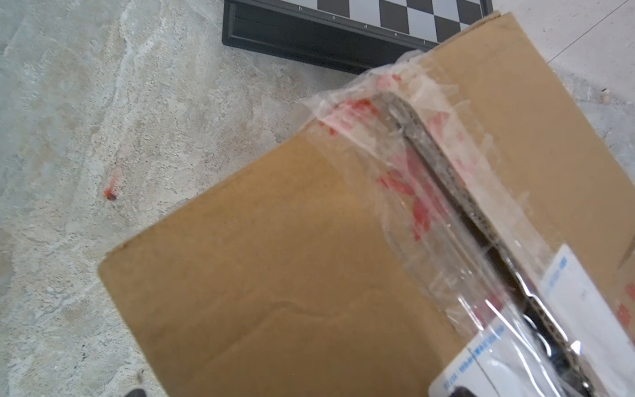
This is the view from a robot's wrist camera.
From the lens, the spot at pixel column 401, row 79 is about 115 mm away.
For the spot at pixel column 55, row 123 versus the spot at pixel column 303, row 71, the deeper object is the spot at pixel column 303, row 71.
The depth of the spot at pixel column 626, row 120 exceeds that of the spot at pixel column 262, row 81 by 160 mm.
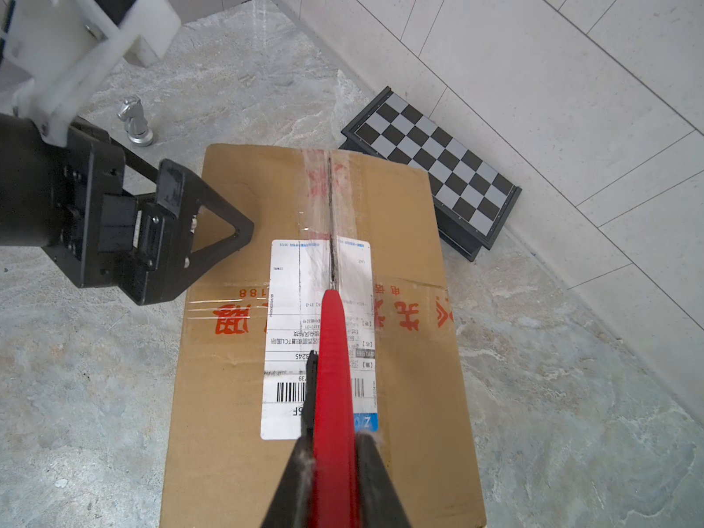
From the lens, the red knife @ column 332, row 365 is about 89 mm away.
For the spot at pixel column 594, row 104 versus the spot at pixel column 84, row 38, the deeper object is the spot at pixel column 594, row 104.
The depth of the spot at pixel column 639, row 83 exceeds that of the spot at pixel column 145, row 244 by 194 mm.
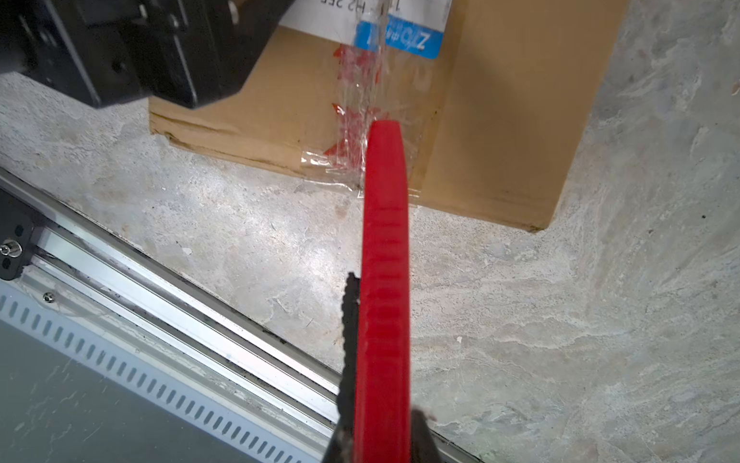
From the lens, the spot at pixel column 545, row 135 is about 154 mm away.
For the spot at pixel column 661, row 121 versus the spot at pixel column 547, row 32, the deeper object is the spot at pixel column 661, row 121.
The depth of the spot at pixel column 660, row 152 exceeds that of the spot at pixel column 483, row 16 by 137 mm.
